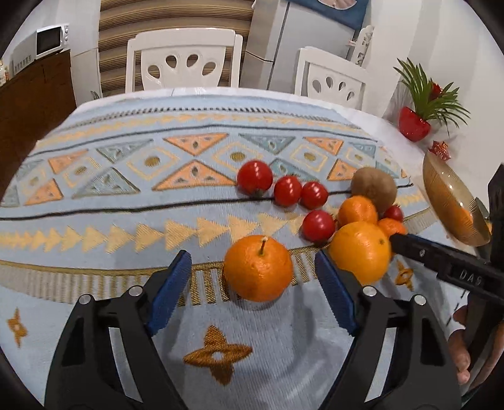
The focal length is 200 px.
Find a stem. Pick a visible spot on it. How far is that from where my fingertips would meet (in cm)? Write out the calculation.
Where the fingertips would meet: pixel (251, 253), depth ~ 13.1 cm
Stem: pixel (264, 242), depth ~ 11.7 cm
Forward = object depth - fingertip depth = 11.7 - 13.1 = -1.4 cm
Right of the fingertips ~ 0.8 cm
Down from the fingertips ~ -1.0 cm
Straight-line distance = sqrt(forward**2 + right**2 + down**2) = sqrt((-1.4)**2 + 0.8**2 + (-1.0)**2) = 1.9 cm
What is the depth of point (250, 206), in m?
0.180
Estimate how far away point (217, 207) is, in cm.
17.2
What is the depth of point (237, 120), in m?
0.275
